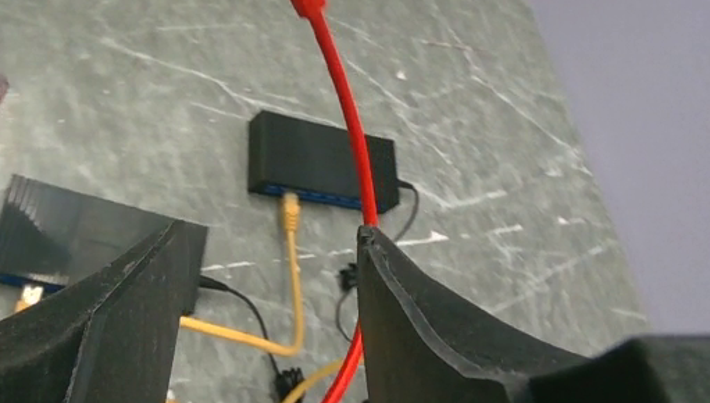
Q1. please estimate depth for point (485,97)
Tell me briefly.
A1. Around 72 cm.

Q2. Estimate the distance that separates point (13,231) and point (500,384). Tell me briefly.
A2. Close to 40 cm.

Q3. Which is at less depth: point (85,259) or point (500,384)? Answer in a sentence.
A3. Pretty sure it's point (500,384).

Q4. Depth check: which is nearer the camera, point (13,231) or point (496,252)? Answer in a sentence.
A4. Point (13,231) is in front.

Q5. How far is point (0,282) from me, looking through this camera? Tell me briefly.
A5. Maybe 37 cm.

Q6. Tell me the distance between the camera and point (523,81). Tell me briefly.
A6. Depth: 77 cm.

